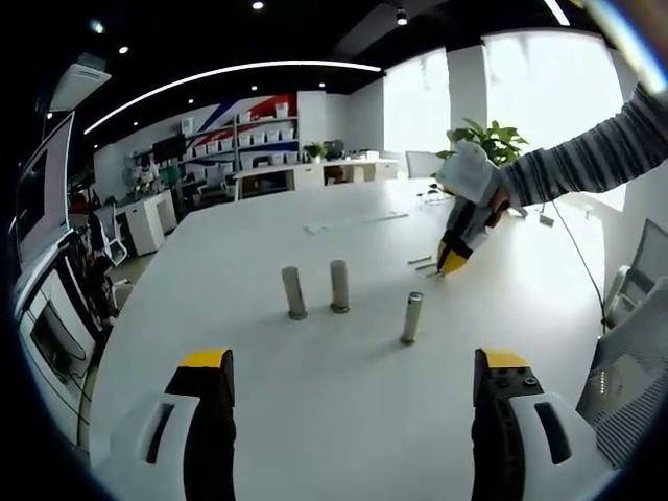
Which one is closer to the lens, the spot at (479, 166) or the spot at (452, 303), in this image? The spot at (479, 166).
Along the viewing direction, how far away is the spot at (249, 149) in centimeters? 402.9 cm.
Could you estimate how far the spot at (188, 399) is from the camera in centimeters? 14.1 cm.
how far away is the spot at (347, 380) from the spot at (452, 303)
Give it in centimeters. 17.7 cm.
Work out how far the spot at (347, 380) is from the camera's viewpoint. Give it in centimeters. 18.4 cm.
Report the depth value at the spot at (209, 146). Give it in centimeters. 362.3 cm.
